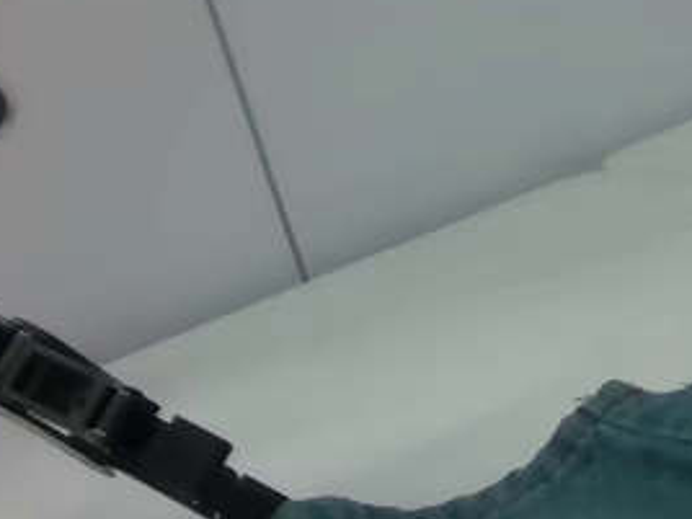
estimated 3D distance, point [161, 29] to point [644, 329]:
36.8 cm
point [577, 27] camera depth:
99.2 cm
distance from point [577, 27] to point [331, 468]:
45.8 cm
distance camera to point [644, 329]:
66.5 cm
